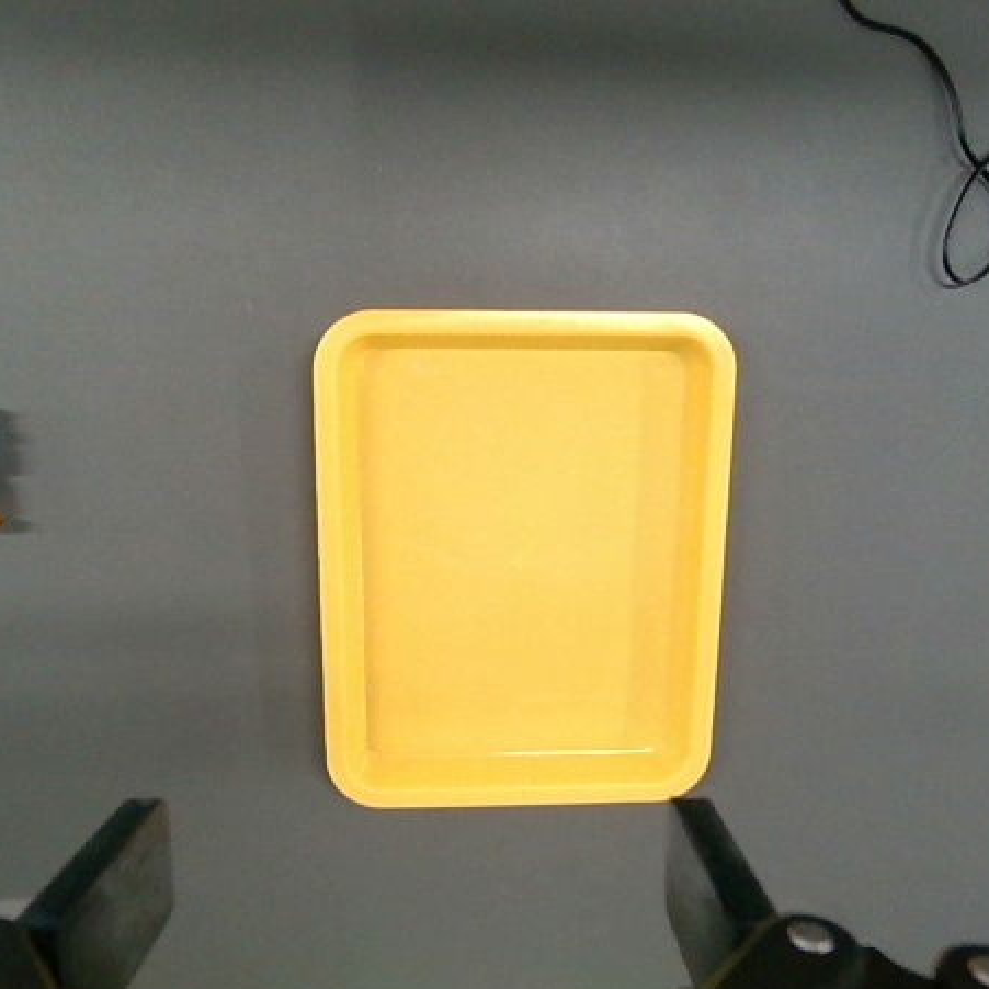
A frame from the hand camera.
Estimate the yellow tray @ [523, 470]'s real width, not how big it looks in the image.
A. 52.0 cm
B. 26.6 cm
B. 26.6 cm

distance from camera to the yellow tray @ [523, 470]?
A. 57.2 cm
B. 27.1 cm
A. 57.2 cm

